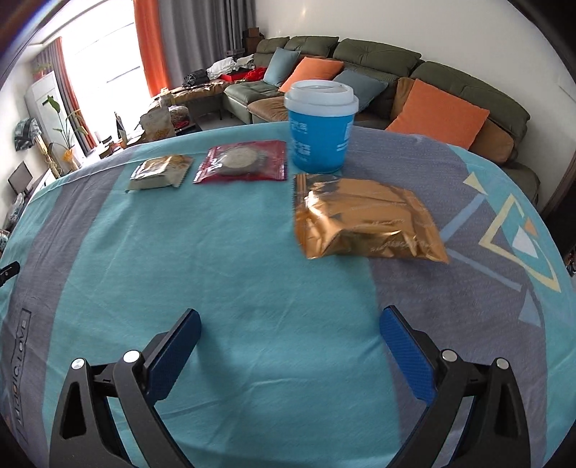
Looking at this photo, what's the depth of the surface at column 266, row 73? Looks like 1547 millimeters.
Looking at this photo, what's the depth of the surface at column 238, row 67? Looks like 1883 millimeters.
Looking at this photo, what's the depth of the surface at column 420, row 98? Looks like 718 millimeters.
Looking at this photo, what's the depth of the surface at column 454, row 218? Looks like 147 millimeters.
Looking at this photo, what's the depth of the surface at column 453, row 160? Looks like 197 millimeters.
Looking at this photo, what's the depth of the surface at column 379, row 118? Looks like 1016 millimeters.
